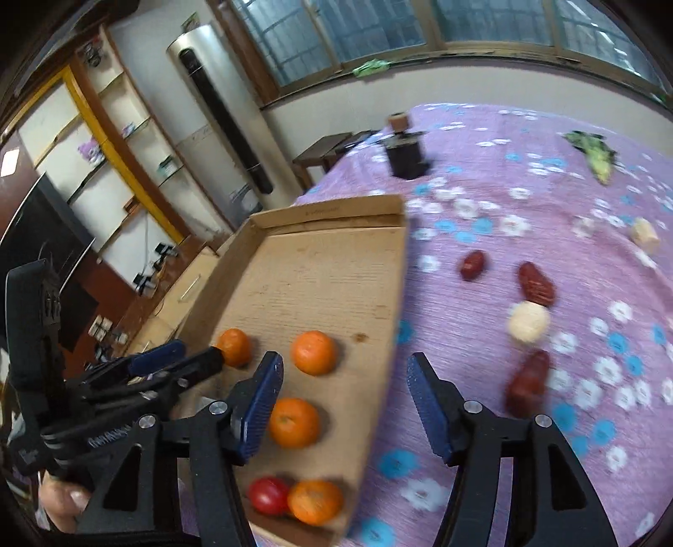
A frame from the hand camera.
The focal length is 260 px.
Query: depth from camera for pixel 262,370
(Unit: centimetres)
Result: Looks like 9.9 centimetres.
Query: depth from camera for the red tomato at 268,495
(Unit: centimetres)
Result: Looks like 12.0 centimetres.
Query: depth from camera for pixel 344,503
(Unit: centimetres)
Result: Looks like 12.7 centimetres.
